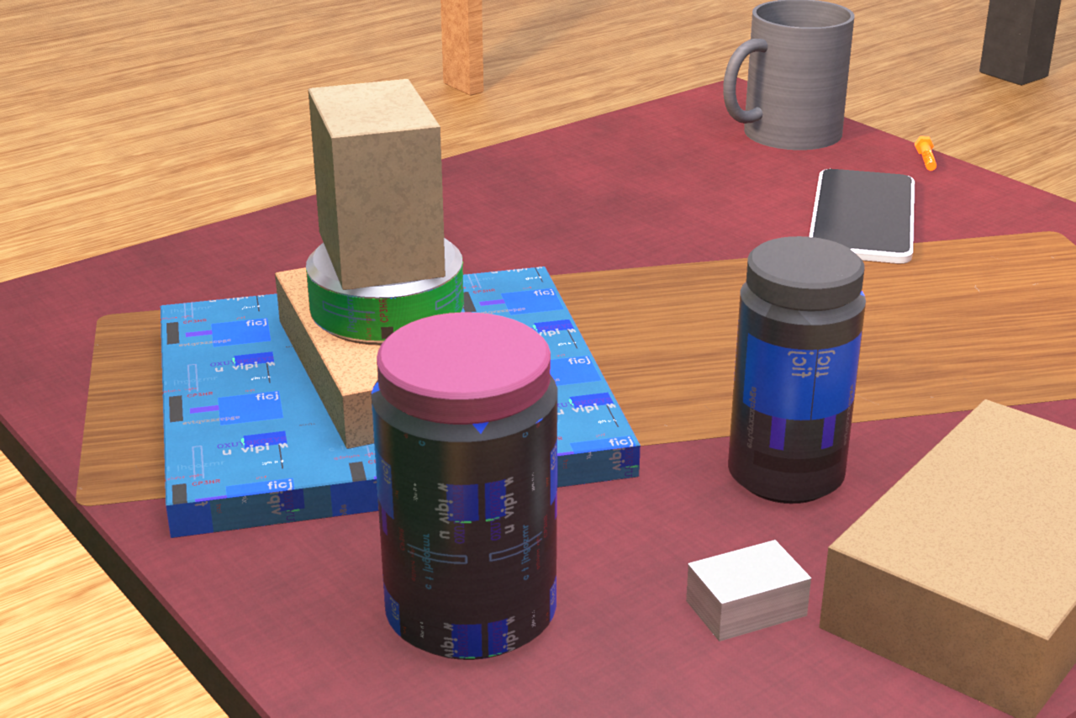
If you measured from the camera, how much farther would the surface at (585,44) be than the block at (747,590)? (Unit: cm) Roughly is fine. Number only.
283

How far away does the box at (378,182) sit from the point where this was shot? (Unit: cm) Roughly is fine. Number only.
76

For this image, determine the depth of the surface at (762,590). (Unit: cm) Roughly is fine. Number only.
68

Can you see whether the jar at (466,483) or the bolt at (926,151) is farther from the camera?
bolt

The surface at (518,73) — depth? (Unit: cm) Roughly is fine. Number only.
333

